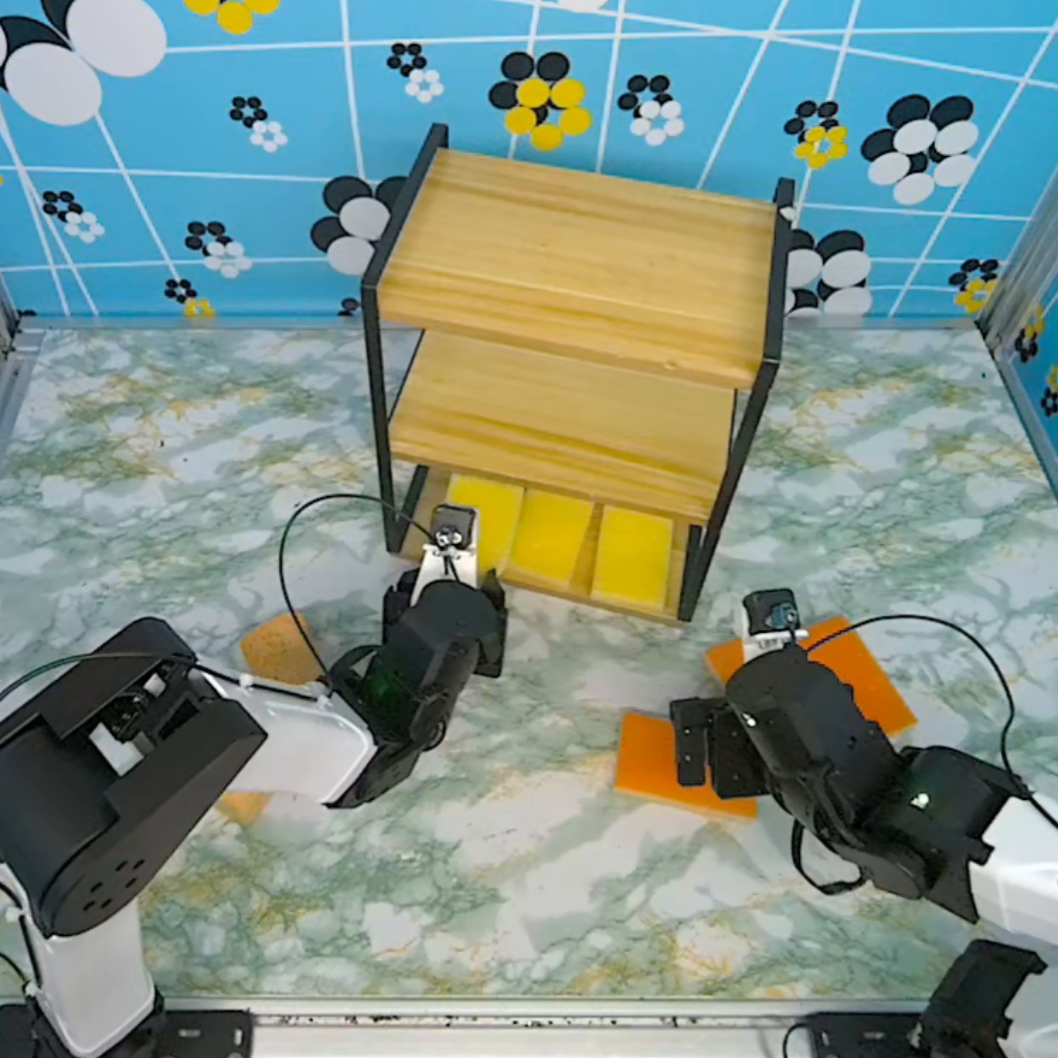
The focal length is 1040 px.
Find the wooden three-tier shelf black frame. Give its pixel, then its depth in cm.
(534, 329), 75.2 cm
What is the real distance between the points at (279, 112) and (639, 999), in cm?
86.0
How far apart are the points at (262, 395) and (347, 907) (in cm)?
54.7
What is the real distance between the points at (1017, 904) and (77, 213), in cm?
104.7
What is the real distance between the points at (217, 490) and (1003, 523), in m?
0.80
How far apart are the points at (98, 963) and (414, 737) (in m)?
0.24
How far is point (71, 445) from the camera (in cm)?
112.2
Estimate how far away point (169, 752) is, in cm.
49.3
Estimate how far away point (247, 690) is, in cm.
56.0
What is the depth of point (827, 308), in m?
1.26
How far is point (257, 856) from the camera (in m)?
0.85
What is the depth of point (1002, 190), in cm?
111.7
